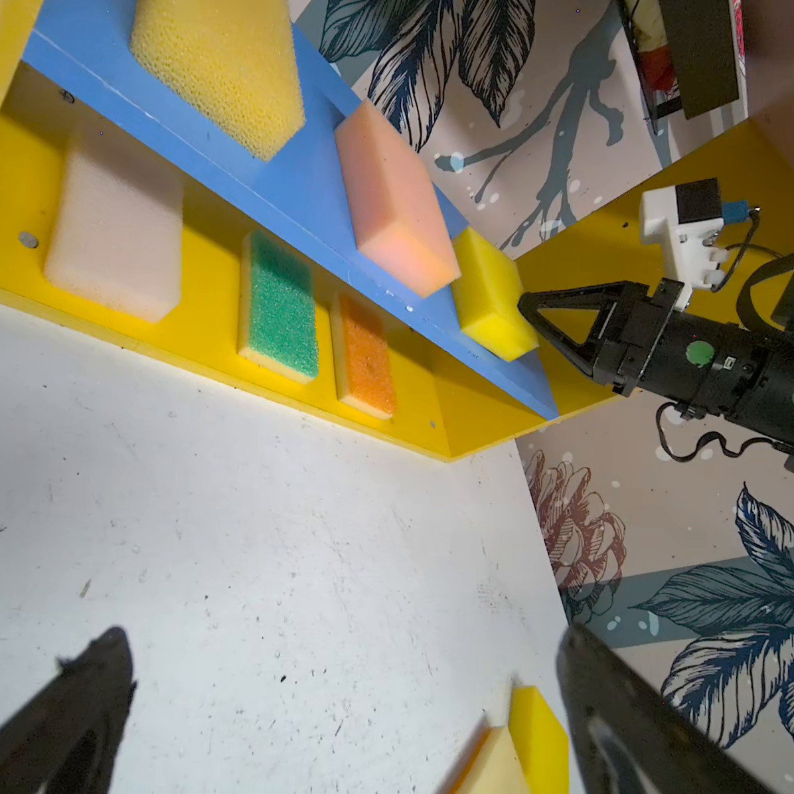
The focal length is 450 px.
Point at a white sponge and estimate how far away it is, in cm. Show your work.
Pixel: (115, 228)
Edges: (60, 204), (182, 227)
Size in pixels = √((182 − 60)² + (227 − 204)²) = 124 px
True size ≈ 7.3 cm
Distance from the camera = focal length × true size / size in pixels = 450 × 7.3 / 124 = 26.5 cm
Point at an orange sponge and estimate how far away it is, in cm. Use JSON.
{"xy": [367, 359], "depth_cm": 44.8}
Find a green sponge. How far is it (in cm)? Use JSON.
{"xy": [281, 311], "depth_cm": 37.1}
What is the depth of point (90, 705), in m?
0.079
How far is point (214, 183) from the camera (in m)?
0.198
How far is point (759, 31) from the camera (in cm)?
34.3
